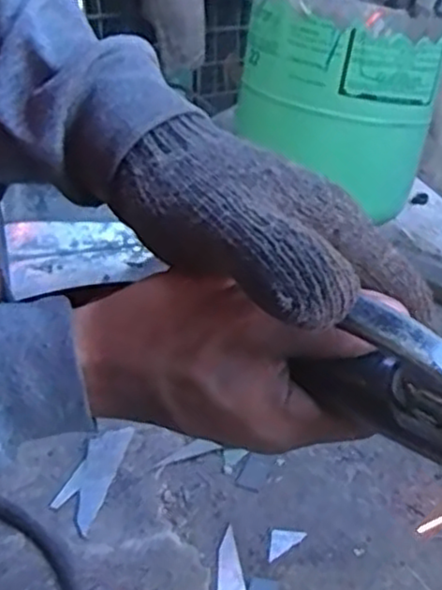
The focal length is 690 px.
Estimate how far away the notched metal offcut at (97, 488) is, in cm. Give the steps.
Edge pixels: (132, 427), (79, 534)
Actual span ~ 11.1 cm
Apparent span = sqrt((132 - 79)**2 + (534 - 427)**2) = 119 px
Depth = focal length * actual span / apparent span = 690 * 11.1 / 119 = 64.4 cm
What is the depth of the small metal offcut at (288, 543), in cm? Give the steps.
Edge pixels: (270, 536), (306, 536)
Actual span ~ 3.1 cm
Apparent span = 306 - 270 = 36 px
Depth = focal length * actual span / apparent span = 690 * 3.1 / 36 = 59.4 cm
